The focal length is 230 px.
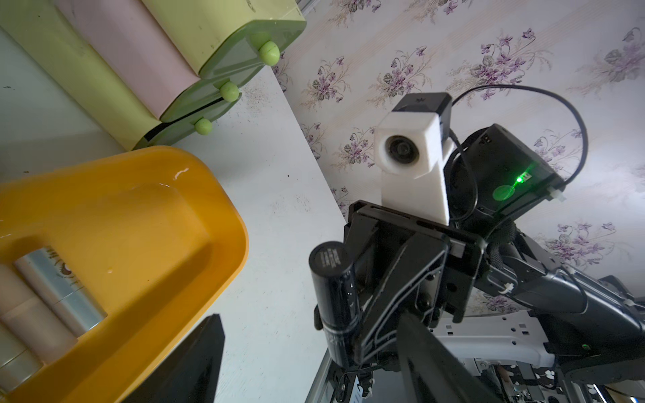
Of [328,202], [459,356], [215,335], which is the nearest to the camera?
[215,335]

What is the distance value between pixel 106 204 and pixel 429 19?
0.73 m

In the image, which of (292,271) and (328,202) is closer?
(292,271)

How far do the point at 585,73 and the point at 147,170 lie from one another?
2.723ft

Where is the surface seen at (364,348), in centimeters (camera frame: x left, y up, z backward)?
(-2.5, -7.4, -12.0)

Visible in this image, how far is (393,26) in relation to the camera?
59.1 cm

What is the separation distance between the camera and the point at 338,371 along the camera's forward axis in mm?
438

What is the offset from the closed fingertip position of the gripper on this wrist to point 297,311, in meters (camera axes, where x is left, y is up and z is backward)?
(0.039, -0.147, -0.327)

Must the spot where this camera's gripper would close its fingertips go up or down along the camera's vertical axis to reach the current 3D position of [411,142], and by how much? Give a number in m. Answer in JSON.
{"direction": "up", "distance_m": 0.080}

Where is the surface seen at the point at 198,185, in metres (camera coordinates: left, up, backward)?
(0.159, 0.016, -0.299)

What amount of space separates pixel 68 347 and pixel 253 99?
1.627 ft

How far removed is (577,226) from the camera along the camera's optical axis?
550mm

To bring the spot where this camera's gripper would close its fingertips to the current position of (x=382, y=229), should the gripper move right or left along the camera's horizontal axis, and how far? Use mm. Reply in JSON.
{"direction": "right", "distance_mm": 48}

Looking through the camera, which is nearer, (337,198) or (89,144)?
(89,144)

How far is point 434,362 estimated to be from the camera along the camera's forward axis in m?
0.07

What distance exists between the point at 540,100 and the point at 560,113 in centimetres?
5.0

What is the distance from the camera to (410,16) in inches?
22.52

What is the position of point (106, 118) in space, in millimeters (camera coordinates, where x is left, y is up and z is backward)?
(234, 84, -249)

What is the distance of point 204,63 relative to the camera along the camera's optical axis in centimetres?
19.8

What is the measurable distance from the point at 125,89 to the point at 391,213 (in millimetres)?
287

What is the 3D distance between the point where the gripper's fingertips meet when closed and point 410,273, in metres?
0.07

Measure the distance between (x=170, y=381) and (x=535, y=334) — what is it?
20.06 inches

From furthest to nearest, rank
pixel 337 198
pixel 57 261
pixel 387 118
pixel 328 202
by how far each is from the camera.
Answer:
1. pixel 337 198
2. pixel 328 202
3. pixel 57 261
4. pixel 387 118

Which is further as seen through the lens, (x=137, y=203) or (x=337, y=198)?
(x=337, y=198)

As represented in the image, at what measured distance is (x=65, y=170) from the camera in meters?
0.18

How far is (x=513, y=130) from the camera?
1.808 ft

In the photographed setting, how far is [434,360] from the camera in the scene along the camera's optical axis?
0.221 ft
